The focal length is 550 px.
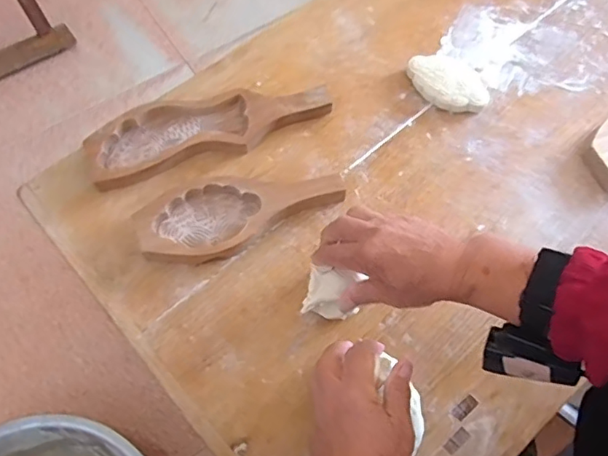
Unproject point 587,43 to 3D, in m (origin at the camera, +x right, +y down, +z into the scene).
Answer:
(0.355, -0.230, 0.686)

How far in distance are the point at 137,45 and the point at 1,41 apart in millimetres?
279

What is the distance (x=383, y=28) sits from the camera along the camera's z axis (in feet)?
2.265

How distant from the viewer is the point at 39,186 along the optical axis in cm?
59.6

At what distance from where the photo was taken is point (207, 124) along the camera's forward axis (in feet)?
2.029

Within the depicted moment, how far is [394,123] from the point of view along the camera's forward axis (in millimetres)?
630

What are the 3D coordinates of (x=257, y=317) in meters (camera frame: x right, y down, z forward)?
(-0.045, 0.088, 0.532)

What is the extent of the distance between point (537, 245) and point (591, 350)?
223 mm

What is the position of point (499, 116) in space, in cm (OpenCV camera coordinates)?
(23.0, -13.0, 64.1)

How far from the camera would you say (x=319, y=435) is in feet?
1.411

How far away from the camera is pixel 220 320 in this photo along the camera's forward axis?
1.747 feet

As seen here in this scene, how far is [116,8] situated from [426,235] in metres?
0.898

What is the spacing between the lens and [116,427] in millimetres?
766

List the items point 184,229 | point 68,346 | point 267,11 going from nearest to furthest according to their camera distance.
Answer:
point 184,229
point 68,346
point 267,11

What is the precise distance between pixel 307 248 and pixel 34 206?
296 mm

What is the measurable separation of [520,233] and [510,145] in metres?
0.111

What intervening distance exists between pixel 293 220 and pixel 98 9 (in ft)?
2.482

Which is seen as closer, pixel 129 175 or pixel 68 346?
pixel 129 175

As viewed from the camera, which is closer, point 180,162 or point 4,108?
point 180,162

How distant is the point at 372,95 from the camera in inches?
25.47

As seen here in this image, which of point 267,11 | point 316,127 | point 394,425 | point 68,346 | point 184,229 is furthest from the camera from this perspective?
point 267,11

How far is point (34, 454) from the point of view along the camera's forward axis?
2.332 ft

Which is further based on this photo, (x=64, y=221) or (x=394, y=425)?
(x=64, y=221)
